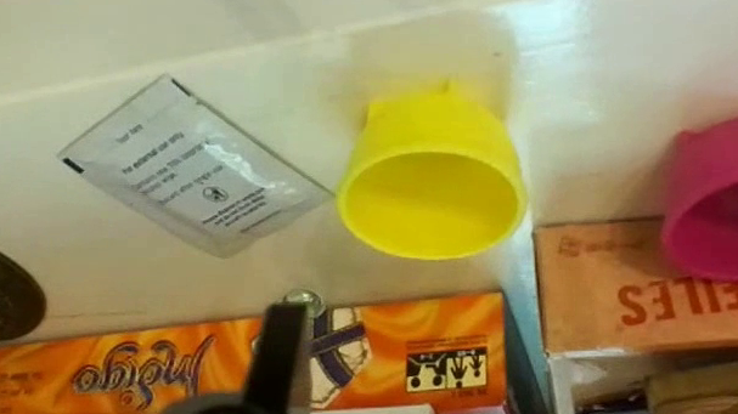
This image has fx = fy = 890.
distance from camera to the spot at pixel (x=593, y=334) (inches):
12.0
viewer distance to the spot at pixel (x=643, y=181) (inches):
12.5
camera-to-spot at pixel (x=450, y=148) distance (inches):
10.0
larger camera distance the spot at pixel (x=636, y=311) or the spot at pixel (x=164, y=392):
spot at pixel (x=164, y=392)
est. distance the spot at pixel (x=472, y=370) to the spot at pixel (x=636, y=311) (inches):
2.9
